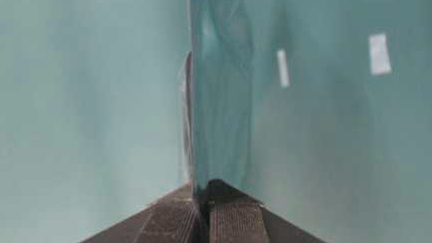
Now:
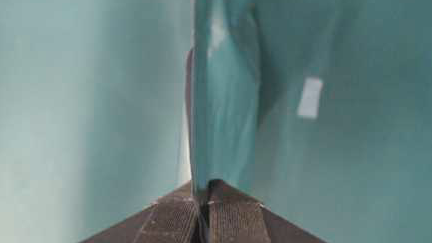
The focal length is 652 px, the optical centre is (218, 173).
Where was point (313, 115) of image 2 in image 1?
[387, 71]
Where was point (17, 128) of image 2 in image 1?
[136, 164]
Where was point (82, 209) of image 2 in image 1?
hidden
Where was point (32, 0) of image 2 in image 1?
[115, 54]
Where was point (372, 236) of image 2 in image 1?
out of view
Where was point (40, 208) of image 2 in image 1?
hidden
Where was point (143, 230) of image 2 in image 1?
on the gripper
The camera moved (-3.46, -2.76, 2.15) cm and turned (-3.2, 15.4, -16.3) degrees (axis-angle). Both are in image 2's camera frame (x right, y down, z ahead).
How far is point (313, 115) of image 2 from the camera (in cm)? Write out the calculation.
Match in image 1: (387, 71)
Lens distortion: small
Without the rotation = (387, 71) rotated by (3.2, -15.4, 16.3) degrees = (237, 64)
Disparity in x = 237 - 313 = -76 px
Pixels from centre = 237 - 218 = 19 px
Depth = (focal length × move right - pixels from centre × move ahead) / disparity = (652 × (-3.46) - 19 × 2.15) / (-76) = (-2255.92 - 40.85) / (-76) = -2296.77 / (-76) = 30.2 cm
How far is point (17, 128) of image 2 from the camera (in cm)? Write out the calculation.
Match in image 1: (136, 164)
Lens distortion: small
Without the rotation = (136, 164) rotated by (3.2, -15.4, 16.3) degrees = (-39, 75)
Disparity in x = -39 - 17 = -56 px
Pixels from centre = -39 - 218 = -257 px
Depth = (focal length × move right - pixels from centre × move ahead) / disparity = (652 × (-3.46) - (-257) × 2.15) / (-56) = (-2255.92 - (-552.55)) / (-56) = -1703.37 / (-56) = 30.4 cm
